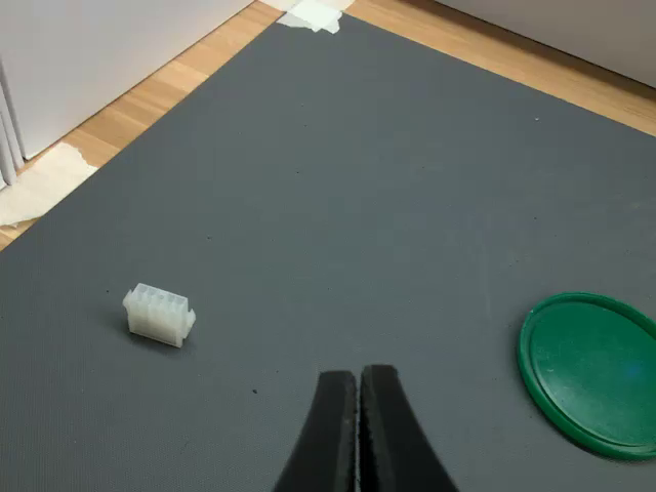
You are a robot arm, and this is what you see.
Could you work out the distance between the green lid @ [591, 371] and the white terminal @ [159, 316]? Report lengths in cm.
20.3
